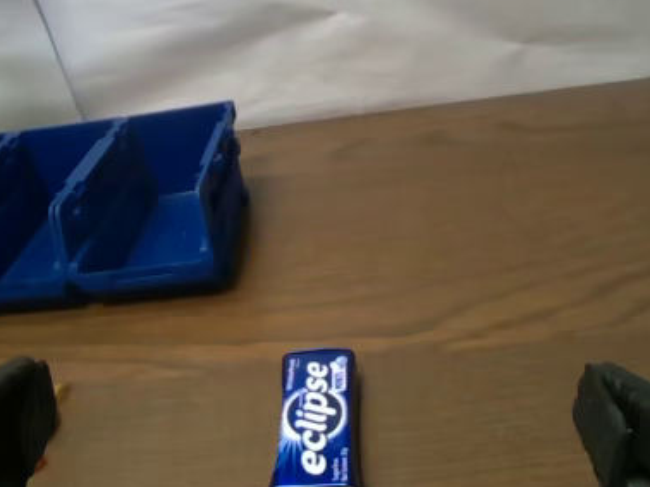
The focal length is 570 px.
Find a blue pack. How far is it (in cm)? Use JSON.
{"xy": [317, 463], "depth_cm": 23.9}
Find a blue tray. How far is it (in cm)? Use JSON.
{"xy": [57, 214], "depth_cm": 35.9}
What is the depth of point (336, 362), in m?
0.284
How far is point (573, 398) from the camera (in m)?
0.279
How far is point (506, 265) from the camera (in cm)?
37.2
